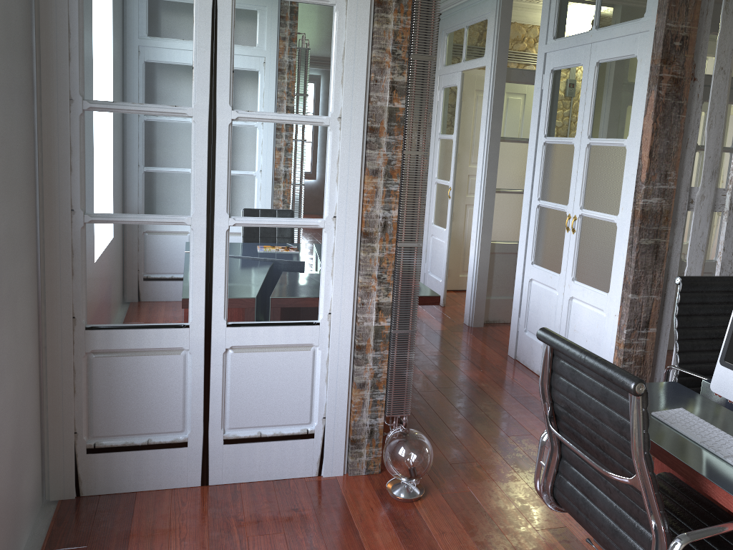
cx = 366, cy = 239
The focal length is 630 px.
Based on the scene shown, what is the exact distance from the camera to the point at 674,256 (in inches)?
123

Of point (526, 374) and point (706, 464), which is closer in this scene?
point (706, 464)

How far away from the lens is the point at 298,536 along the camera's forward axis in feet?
8.05

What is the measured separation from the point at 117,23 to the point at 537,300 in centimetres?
318

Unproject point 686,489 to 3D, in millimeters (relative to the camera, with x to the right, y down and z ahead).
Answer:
(1027, 801, 2032)

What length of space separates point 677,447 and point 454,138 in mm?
4312

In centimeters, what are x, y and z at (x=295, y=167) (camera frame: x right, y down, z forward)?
(-30, -30, 265)

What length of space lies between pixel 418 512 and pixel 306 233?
1.26 m

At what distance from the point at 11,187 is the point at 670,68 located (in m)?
2.74

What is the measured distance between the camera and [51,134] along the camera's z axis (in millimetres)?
2363

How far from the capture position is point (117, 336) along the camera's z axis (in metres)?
2.56

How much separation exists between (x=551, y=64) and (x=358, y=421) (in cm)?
274

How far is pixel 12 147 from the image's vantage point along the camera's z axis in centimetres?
208

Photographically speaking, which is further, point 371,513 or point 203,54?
point 371,513

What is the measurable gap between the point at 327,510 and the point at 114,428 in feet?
3.10

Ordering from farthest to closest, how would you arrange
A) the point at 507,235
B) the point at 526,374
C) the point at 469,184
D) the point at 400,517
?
the point at 469,184 > the point at 507,235 > the point at 526,374 > the point at 400,517

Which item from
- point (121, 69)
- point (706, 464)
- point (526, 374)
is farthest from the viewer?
point (526, 374)

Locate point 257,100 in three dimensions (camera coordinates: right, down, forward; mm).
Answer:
(-441, -561, 2562)

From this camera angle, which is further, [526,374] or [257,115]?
[526,374]

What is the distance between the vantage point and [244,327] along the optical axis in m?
2.69

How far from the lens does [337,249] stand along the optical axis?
2.73 metres

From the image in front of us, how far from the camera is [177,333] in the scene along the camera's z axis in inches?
103

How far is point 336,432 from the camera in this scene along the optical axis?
2868 mm
